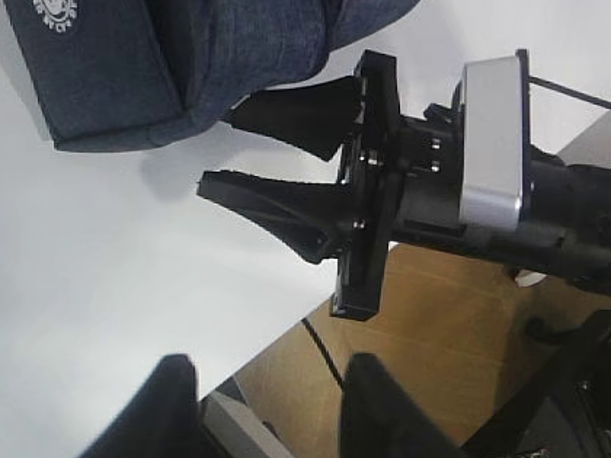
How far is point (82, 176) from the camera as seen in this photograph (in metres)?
0.372

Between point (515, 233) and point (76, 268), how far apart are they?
8.64 inches

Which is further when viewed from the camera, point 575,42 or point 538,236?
point 575,42

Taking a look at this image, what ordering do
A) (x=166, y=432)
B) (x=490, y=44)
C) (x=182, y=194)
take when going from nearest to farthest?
(x=166, y=432) → (x=182, y=194) → (x=490, y=44)

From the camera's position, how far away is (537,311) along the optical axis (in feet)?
5.858

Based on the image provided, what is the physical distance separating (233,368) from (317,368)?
992 mm

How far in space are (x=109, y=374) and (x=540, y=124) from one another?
400mm

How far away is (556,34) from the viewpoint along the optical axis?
60.7cm

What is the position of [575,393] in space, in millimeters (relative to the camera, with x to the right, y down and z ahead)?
(216, 132, 597)

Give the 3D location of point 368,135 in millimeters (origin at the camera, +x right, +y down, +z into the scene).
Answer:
(26, -38, 297)

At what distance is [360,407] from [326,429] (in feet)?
4.486

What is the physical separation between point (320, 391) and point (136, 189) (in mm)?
1077

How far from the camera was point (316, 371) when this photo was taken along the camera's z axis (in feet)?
4.592

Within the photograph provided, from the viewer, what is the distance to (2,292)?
0.350 metres

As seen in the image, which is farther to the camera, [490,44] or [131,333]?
[490,44]

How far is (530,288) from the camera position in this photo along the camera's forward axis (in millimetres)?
1769

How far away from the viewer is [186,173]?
40.9 cm

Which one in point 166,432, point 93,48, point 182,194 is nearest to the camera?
point 166,432

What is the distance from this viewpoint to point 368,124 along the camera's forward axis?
0.984ft

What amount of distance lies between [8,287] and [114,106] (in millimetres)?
117

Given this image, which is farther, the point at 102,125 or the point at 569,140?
the point at 569,140

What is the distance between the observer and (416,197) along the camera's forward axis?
0.956 ft

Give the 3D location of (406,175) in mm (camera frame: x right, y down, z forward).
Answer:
(40, -22, 289)
